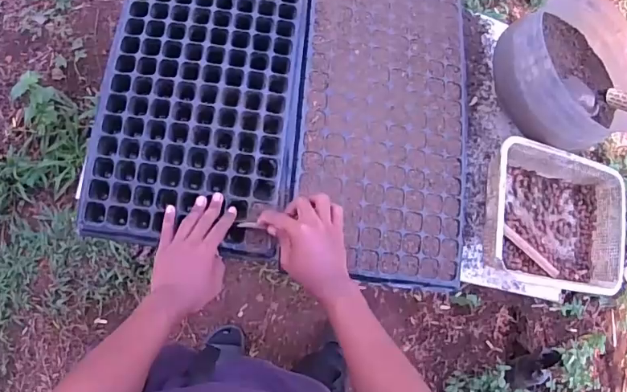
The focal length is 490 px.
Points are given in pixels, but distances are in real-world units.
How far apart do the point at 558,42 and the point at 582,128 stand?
180mm

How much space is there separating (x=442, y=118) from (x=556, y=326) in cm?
107.4

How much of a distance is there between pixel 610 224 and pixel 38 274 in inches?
57.50

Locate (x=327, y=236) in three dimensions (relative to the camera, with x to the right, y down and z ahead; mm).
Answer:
(17, 48, 593)

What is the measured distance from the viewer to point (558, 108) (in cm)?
67.3

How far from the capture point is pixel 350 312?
524 millimetres

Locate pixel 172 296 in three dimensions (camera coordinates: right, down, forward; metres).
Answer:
(-0.156, 0.111, 0.521)

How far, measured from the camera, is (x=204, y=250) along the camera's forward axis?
58.7cm

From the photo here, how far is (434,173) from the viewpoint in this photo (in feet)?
2.406

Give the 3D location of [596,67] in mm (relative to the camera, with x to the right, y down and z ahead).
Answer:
(535, -247, 794)

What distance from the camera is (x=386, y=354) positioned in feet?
1.524

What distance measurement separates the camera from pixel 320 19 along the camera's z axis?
74.4cm

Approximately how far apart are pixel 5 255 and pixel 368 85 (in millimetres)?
1186

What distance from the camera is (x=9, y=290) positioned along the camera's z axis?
1258 millimetres

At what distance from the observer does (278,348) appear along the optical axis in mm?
1358

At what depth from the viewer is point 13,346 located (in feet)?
4.109
